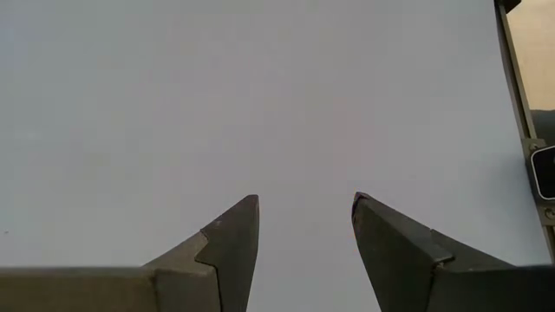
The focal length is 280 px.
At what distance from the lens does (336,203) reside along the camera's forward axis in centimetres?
22.3

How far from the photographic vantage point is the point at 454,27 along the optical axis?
290mm

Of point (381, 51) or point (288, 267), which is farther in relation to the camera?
point (381, 51)

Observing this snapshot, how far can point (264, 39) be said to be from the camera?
26.4 centimetres

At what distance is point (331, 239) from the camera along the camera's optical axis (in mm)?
214

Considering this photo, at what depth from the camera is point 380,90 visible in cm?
25.9

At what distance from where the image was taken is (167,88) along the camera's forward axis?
0.240 metres

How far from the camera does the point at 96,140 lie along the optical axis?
0.726 feet

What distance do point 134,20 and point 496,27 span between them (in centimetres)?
36.7

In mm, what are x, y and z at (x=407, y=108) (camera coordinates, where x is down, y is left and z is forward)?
(-46, -117, 256)

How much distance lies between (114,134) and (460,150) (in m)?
0.295

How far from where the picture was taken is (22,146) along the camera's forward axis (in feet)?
0.704

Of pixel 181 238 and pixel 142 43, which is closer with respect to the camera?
pixel 181 238

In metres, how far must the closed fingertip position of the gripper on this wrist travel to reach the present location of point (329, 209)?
0.117

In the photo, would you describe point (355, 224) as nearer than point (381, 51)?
Yes

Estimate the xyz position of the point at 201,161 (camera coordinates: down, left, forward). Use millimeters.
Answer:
(2, 62, 224)

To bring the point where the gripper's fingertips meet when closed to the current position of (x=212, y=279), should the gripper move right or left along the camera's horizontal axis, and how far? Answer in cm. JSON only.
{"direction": "left", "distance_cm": 2.3}

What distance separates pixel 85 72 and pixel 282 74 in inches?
6.66

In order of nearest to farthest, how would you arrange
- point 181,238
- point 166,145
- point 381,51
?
1. point 181,238
2. point 166,145
3. point 381,51

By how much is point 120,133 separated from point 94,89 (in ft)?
0.156

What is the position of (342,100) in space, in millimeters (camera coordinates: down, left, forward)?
(-52, -56, 252)

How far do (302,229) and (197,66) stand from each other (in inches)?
6.57

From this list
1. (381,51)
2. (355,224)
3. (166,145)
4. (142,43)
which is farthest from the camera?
(381,51)

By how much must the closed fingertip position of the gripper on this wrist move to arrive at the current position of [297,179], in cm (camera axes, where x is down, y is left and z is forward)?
(-0.2, -0.4, 11.7)

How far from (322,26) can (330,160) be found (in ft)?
0.452

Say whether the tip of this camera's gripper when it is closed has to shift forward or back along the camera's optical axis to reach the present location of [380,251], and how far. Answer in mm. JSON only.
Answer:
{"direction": "back", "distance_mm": 29}

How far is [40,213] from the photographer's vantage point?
201 millimetres
